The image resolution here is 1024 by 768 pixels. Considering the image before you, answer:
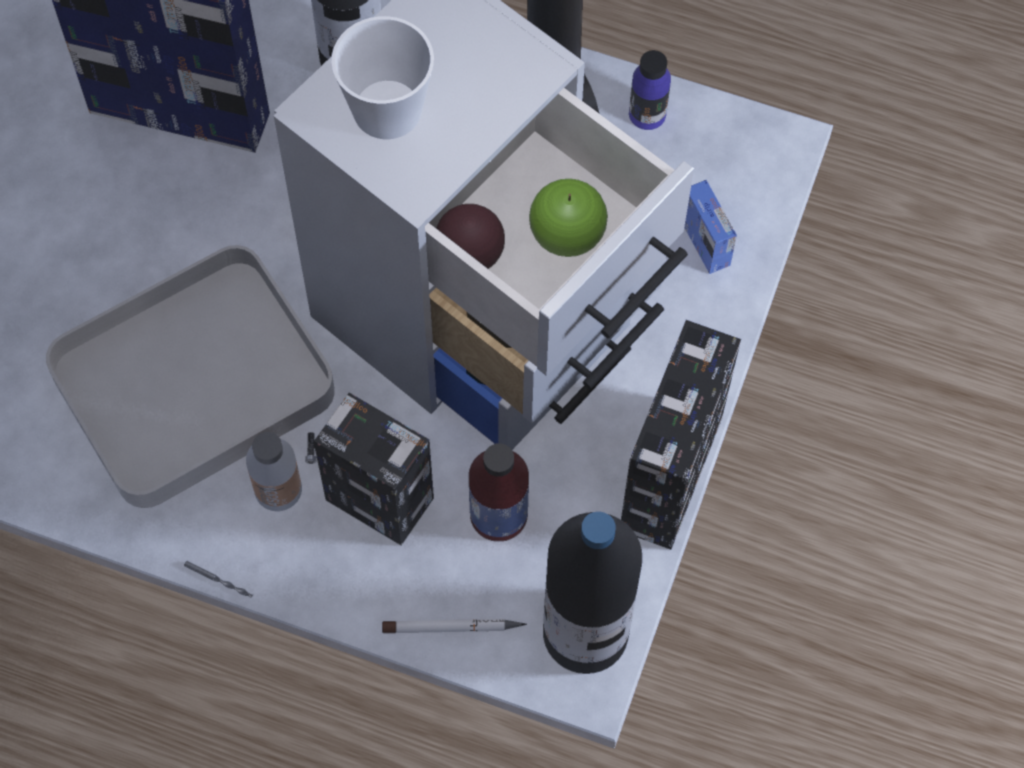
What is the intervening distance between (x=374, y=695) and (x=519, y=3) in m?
1.09

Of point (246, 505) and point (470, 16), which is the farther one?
point (246, 505)

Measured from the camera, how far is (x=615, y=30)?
10.544ft

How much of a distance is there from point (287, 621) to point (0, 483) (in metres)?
0.34

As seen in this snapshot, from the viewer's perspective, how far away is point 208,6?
2163 mm

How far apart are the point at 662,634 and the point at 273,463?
843mm

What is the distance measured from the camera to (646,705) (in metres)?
2.79

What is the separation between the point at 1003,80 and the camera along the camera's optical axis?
3182 millimetres

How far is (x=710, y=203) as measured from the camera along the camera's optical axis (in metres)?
2.31

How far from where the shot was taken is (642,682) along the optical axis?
2.81 m

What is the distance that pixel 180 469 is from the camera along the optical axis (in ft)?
7.42

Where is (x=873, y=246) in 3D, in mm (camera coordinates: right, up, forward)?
(516, 196, 3068)

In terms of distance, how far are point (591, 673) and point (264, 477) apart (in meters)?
0.39

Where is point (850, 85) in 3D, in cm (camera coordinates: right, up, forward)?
(50.1, 44.1, 317.7)

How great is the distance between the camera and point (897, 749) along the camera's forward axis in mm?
2771

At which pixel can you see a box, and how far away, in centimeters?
(678, 433), 206.6 centimeters

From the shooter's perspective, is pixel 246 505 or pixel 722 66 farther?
pixel 722 66

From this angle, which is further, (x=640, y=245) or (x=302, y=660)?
(x=302, y=660)
